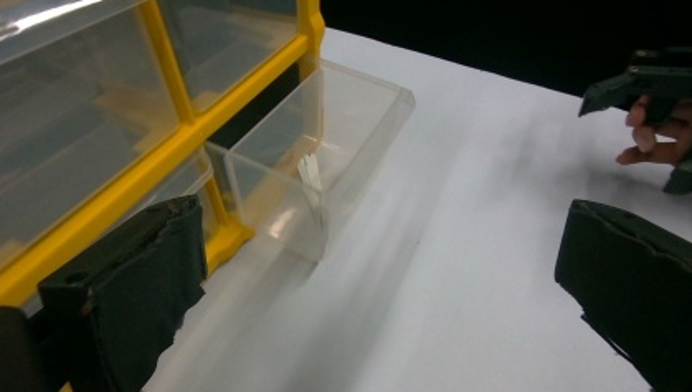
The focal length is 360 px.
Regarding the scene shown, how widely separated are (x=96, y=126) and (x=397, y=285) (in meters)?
0.212

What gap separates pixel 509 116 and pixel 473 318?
0.261 metres

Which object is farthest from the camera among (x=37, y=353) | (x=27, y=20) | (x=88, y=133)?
(x=88, y=133)

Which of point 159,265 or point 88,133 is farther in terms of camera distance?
point 88,133

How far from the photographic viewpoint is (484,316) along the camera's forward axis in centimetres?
26.0

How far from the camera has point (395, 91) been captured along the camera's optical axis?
0.262 m

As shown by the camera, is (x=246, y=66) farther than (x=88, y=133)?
Yes

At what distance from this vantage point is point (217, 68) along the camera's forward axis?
0.647 ft

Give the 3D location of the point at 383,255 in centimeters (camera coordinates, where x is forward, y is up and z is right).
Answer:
(28.7, -4.8, 3.0)

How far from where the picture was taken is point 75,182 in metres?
0.148

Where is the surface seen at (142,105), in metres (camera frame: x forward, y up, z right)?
(0.166, 0.043, -0.095)

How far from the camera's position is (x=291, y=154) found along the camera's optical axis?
291 mm

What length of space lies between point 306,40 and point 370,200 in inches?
5.62

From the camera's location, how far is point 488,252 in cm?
29.6

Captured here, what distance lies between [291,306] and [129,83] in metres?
0.172

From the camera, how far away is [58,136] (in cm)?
13.7

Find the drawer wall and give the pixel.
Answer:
[360, 123]

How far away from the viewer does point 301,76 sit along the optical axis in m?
0.288
